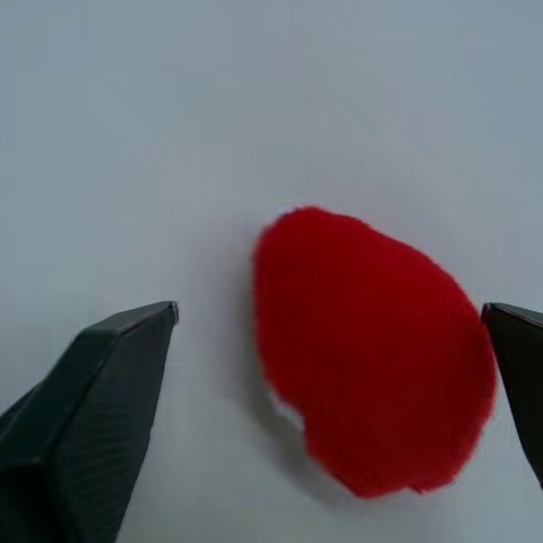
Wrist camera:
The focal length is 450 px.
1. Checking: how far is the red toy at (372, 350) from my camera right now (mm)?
Along the camera's viewing axis, the red toy at (372, 350) is 93 mm out.
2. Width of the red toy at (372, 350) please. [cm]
The width of the red toy at (372, 350) is 5 cm.
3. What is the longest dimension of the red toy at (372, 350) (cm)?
The longest side of the red toy at (372, 350) is approximately 8 cm.
